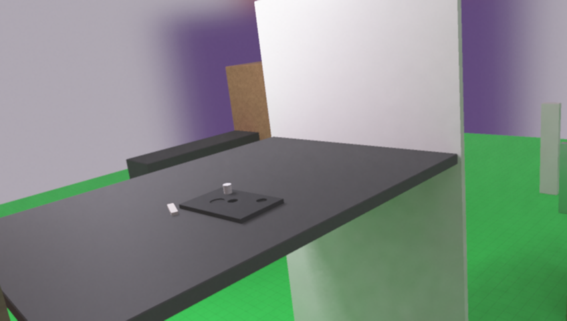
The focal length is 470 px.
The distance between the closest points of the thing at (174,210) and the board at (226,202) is 1 centimeter.
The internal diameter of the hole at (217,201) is 4 centimeters.
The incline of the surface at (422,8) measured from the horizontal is 90°.
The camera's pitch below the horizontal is 14°.
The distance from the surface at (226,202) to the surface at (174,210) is 12 centimeters.
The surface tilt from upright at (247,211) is 89°.
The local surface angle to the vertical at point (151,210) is 90°.
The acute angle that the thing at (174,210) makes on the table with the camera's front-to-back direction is 20°.
